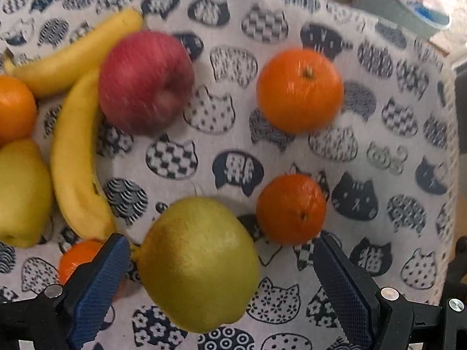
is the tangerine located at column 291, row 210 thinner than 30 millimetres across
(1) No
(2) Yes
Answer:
1
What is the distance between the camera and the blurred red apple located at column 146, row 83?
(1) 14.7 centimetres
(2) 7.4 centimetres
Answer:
1
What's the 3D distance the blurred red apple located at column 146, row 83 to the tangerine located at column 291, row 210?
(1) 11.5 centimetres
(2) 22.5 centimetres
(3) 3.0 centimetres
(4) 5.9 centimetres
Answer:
1
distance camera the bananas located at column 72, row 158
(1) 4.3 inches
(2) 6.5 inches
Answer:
2
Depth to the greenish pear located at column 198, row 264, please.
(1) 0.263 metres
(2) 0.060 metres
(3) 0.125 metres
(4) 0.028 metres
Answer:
3
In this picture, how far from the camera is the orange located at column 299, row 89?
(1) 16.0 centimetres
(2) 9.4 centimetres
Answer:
1
